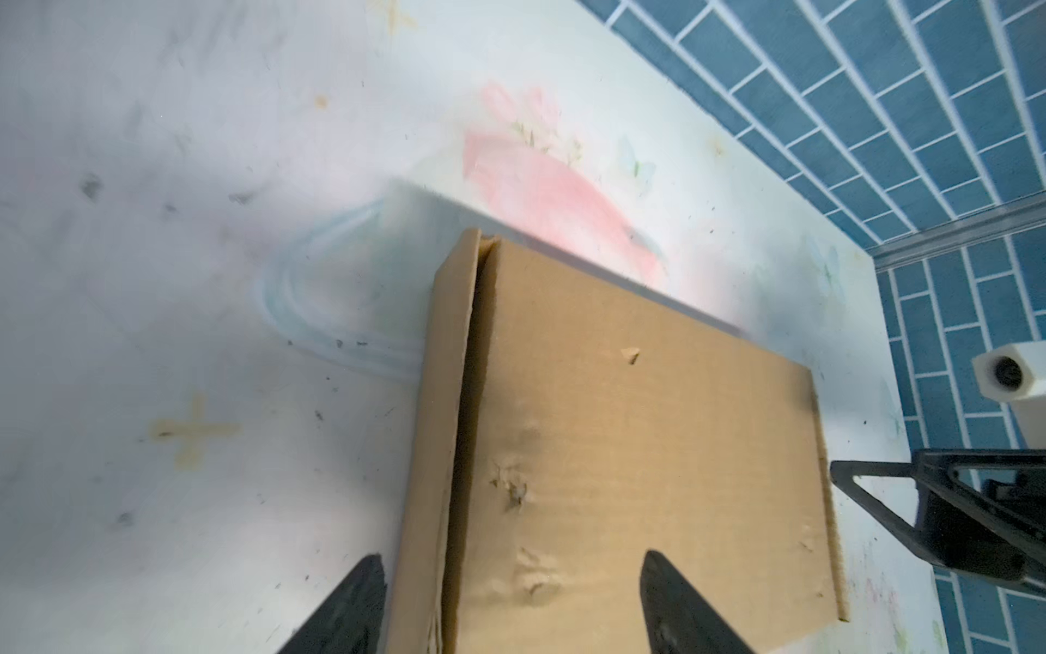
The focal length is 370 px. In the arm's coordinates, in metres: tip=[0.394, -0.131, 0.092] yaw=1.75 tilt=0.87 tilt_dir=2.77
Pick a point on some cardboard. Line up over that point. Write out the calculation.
Cardboard: at (615, 432)
Where the gripper would land: (458, 548)
Error right in the picture ≈ 0.073 m
Error up in the picture ≈ 0.035 m
Picture right, in the arm's axes = (cos(yaw), sin(yaw)) = (cos(1.75), sin(1.75)) = (-0.178, 0.984)
Picture up, in the arm's axes = (-sin(yaw), cos(yaw)) = (-0.984, -0.178)
Move = error right * picture right + error up * picture up = 0.073 * (-0.178, 0.984) + 0.035 * (-0.984, -0.178) = (-0.047, 0.066) m
New position = tip + move = (0.394, -0.131) + (-0.047, 0.066) = (0.347, -0.065) m
Length of the move = sqrt((-0.047)^2 + 0.066^2) = 0.081 m
Lined up to begin with (within 0.02 m)? 0.081 >= 0.02, so no
